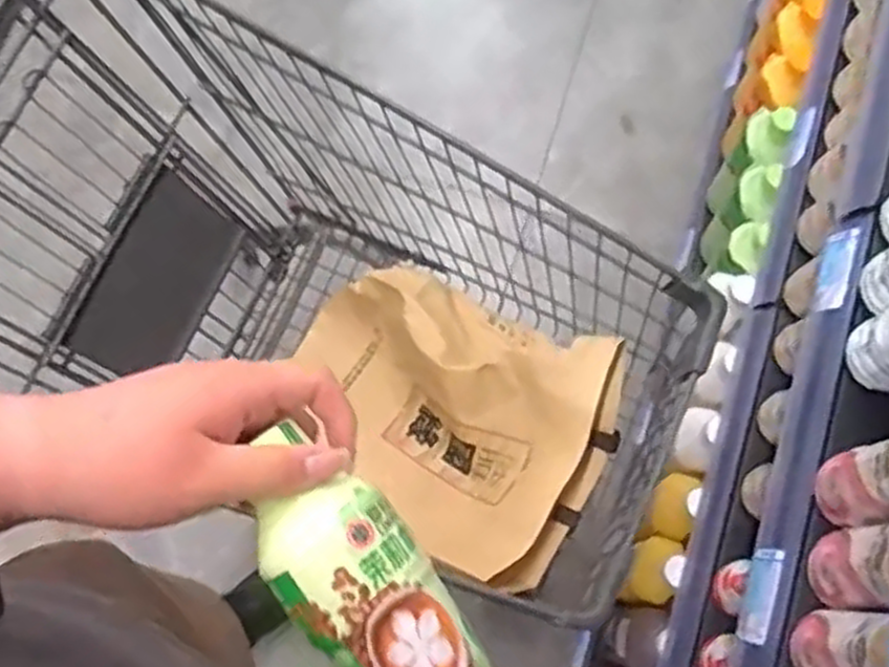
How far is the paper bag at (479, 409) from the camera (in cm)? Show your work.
Edge pixels: (295, 350), (606, 462)
Real span ≈ 38.8 cm
Span in pixels = sqrt((606 - 295)^2 + (462 - 350)^2) = 331 px
Focal length ≈ 840 px
Distance = focal length * real span / span in pixels = 840 * 38.8 / 331 = 98.5 cm
